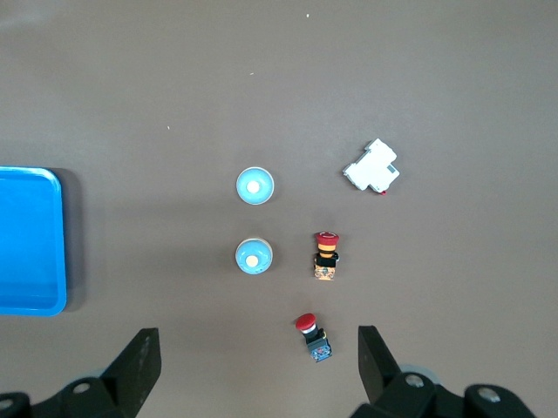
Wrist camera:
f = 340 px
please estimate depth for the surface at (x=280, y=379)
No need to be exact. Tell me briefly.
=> I'd estimate 625 mm.
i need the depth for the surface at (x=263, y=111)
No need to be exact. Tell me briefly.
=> Depth: 561 mm.
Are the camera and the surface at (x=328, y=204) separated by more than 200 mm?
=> Yes
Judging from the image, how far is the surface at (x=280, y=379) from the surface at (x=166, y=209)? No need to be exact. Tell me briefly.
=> Approximately 375 mm.
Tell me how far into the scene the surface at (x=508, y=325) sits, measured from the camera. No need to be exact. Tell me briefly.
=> It's about 592 mm away.
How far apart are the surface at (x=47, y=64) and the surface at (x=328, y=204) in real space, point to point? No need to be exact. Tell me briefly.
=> About 531 mm, straight-line.
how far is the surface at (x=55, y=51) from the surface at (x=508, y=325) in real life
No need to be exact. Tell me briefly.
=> approx 914 mm
